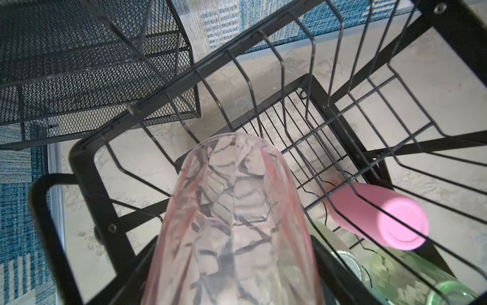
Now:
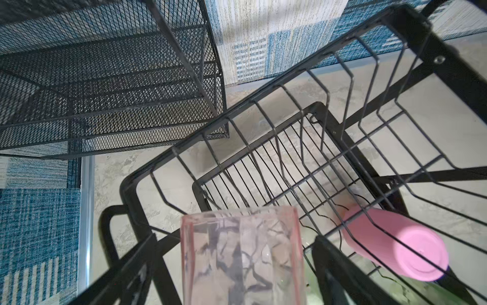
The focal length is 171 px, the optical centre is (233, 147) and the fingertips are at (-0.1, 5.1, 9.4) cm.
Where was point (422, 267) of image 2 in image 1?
[403, 236]
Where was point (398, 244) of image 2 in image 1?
[382, 214]
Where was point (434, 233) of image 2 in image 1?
[417, 204]
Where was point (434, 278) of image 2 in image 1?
[414, 247]
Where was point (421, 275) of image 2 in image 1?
[401, 245]
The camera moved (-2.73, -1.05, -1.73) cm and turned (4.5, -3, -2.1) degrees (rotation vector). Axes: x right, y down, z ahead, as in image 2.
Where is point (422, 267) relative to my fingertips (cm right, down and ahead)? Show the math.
Match in image 1: (403, 236)
Lens distortion: small
With the camera's turn undone = (403, 236) rotated by (-4.5, 3, 2.1) degrees = (427, 267)
Disparity in x = 427 − 422 = 5 px, too small to triangulate
Estimated depth ≈ 19.8 cm
Right of the camera ≈ 21.9 cm
Down from the camera ≈ 13.0 cm
Offset = (right, down, depth) − fingertips = (21.9, 13.0, 19.8) − (-0.1, 5.1, 9.4) = (22.0, 7.9, 10.4) cm
Between the fingers? no
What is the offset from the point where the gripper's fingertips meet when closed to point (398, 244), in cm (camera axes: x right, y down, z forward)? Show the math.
Match in image 1: (382, 214)
Lens distortion: small
With the camera's turn undone = (382, 214) rotated by (-4.5, 3, 2.1) degrees = (402, 240)
Disparity in x = 402 − 398 = 4 px, too small to triangulate
Estimated depth ≈ 20.4 cm
Right of the camera ≈ 19.7 cm
Down from the camera ≈ 10.8 cm
Offset = (right, down, depth) − fingertips = (19.7, 10.8, 20.4) − (-0.1, 5.1, 9.4) = (19.8, 5.7, 11.0) cm
Between the fingers? no
